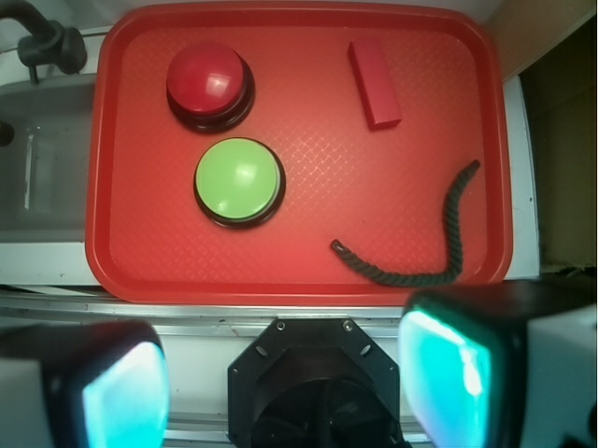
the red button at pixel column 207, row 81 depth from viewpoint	0.277 m
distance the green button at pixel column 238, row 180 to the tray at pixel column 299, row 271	0.104 m
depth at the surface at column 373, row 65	0.299 m
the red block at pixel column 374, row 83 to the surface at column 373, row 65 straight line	0.019 m
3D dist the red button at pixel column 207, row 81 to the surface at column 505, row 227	0.316 m
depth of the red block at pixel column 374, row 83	0.297 m
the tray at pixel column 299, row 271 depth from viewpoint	0.299 m
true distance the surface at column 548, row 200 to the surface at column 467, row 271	0.117 m
